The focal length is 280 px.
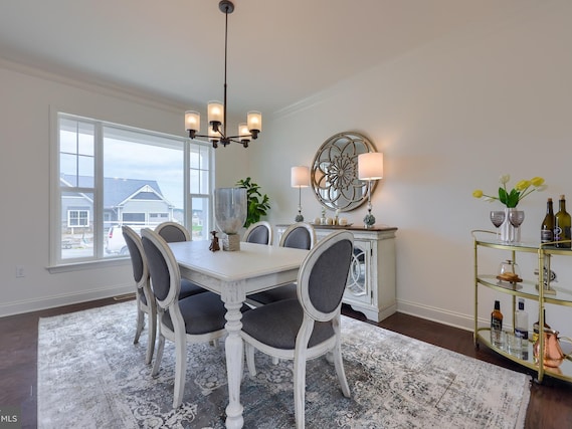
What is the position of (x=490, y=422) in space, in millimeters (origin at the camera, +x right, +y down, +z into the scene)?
(1027, 1052, 1453)

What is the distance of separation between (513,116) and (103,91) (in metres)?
4.38

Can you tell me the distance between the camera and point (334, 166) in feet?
11.8

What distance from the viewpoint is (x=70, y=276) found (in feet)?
10.5

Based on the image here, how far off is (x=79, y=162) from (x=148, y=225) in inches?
45.6

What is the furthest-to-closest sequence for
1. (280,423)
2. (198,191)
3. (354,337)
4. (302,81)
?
(198,191) > (302,81) > (354,337) > (280,423)

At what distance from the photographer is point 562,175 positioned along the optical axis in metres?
2.19

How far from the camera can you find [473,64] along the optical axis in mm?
2569

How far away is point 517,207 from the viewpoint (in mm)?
2388

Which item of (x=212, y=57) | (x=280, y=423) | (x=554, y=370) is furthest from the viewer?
(x=212, y=57)

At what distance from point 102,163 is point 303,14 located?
2958mm

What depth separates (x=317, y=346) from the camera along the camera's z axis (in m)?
1.45

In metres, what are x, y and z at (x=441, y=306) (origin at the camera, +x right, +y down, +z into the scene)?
(1.50, 0.90, 2.77)

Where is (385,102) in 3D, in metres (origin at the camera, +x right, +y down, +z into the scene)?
(1.11, -1.25, 3.16)

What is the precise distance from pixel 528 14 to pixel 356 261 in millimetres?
2487

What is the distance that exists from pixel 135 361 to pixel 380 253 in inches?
90.9

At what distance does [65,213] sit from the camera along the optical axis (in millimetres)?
3231

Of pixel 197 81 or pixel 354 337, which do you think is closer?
pixel 354 337

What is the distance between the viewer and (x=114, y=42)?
2570mm

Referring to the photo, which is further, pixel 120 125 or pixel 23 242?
pixel 120 125

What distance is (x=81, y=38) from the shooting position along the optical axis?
2497 millimetres

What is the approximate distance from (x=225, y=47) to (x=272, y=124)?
192 centimetres
